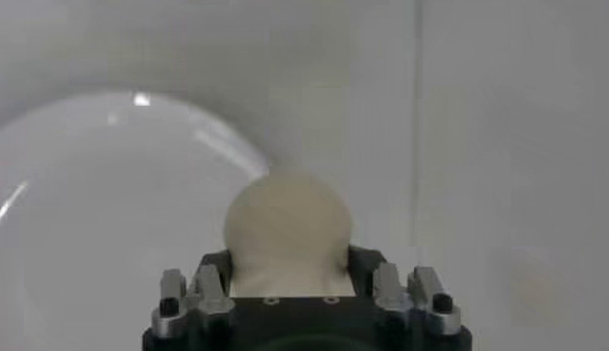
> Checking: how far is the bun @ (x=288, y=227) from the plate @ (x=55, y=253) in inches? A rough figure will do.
9 inches
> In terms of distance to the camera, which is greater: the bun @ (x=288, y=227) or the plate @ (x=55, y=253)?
The plate
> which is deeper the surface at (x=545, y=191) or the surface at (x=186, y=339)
The surface at (x=545, y=191)
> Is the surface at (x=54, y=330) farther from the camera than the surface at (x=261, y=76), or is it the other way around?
The surface at (x=261, y=76)
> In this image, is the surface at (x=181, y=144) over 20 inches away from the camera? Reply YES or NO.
NO
